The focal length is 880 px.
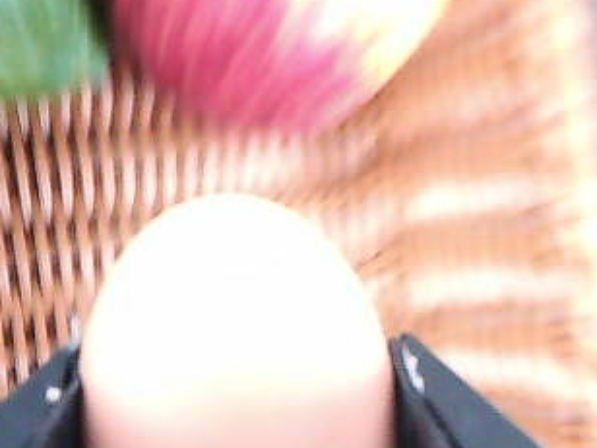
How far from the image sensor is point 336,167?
0.780 ft

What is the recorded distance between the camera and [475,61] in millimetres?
209

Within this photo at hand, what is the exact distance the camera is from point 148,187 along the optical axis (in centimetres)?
22.6

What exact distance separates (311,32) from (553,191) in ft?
0.23

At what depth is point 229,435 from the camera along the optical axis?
0.11 meters

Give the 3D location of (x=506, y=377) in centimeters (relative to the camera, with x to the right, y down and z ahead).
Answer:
(4.9, 3.6, 21.7)

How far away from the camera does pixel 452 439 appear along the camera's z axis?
0.10 m

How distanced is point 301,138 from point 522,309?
71mm

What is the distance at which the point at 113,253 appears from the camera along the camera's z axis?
0.737ft

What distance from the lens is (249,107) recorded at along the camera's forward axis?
0.597ft

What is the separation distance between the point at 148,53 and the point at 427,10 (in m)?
0.06

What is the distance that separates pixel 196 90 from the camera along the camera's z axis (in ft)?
0.60

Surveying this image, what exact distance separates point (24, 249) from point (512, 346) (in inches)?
4.77

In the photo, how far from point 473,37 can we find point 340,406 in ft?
0.40

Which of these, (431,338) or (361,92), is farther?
(431,338)

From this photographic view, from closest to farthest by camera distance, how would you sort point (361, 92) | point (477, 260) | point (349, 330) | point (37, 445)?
point (37, 445) < point (349, 330) < point (361, 92) < point (477, 260)

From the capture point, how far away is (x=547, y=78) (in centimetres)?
19.5

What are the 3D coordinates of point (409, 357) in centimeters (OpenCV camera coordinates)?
(1.5, 1.8, 12.0)

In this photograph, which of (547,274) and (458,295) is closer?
(547,274)

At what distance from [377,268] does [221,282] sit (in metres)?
0.13

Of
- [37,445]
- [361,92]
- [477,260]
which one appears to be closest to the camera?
[37,445]

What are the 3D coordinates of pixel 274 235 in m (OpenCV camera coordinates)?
(-0.003, 0.002, 0.118)

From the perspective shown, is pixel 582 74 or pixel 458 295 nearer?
pixel 582 74
